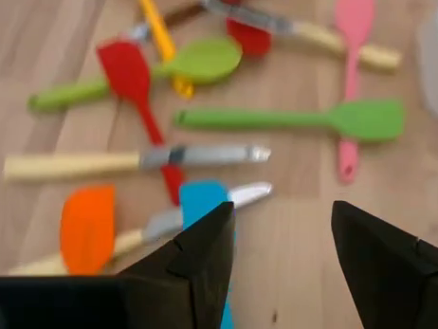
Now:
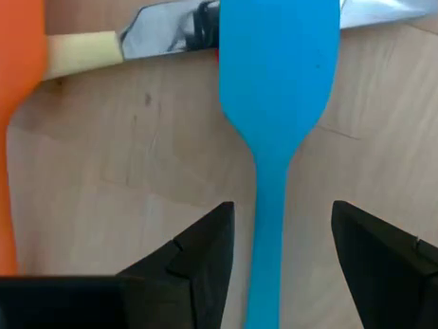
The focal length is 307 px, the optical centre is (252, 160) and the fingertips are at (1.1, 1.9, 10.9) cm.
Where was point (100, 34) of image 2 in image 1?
[134, 231]
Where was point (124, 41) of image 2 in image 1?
[144, 231]
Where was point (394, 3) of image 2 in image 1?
[254, 191]
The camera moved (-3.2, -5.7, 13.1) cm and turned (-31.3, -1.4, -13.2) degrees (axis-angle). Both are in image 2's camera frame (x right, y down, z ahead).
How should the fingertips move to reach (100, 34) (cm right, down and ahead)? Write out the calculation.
Match in image 1: (134, 231)
Lens distortion: small
With the camera's turn undone = (134, 231) rotated by (31.3, 1.4, 13.2) degrees = (144, 30)
Parallax in x = 144 - 100 = 44 px
Pixels from centre = 144 - 252 = -108 px
Depth = (focal length · move right - pixels from centre · move ahead) / parallax = (307 · (-3.2) - (-108) · 13.1) / 44 = (-982.4 - (-1414.8)) / 44 = 432.4 / 44 = 9.8 cm
Right of the camera = (x - centre x) · depth / focal length = (100 - 252) · 9.8 / 307 = -4.9 cm
Down from the camera = (y - centre y) · depth / focal length = (34 - 160) · 9.8 / 307 = -4.0 cm
Offset = (right, down, depth) - fingertips = (-4.9, -4.0, 9.8) - (1.1, 1.9, 10.9) = (-6.0, -5.9, -1.1) cm
If I closed now, would that point be between the fingertips? no
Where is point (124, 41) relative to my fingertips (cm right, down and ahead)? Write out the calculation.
Match in image 1: (144, 231)
Lens distortion: small
With the camera's turn undone = (144, 231) rotated by (31.3, 1.4, 13.2) degrees = (154, 33)
Parallax in x = 154 - 124 = 30 px
Pixels from centre = 154 - 252 = -98 px
Depth = (focal length · move right - pixels from centre · move ahead) / parallax = (307 · (-3.2) - (-98) · 13.1) / 30 = (-982.4 - (-1283.8)) / 30 = 301.4 / 30 = 10.0 cm
Right of the camera = (x - centre x) · depth / focal length = (124 - 252) · 10.0 / 307 = -4.2 cm
Down from the camera = (y - centre y) · depth / focal length = (41 - 160) · 10.0 / 307 = -3.9 cm
Offset = (right, down, depth) - fingertips = (-4.2, -3.9, 10.0) - (1.1, 1.9, 10.9) = (-5.3, -5.8, -0.9) cm
If I closed now, would that point be between the fingertips? no
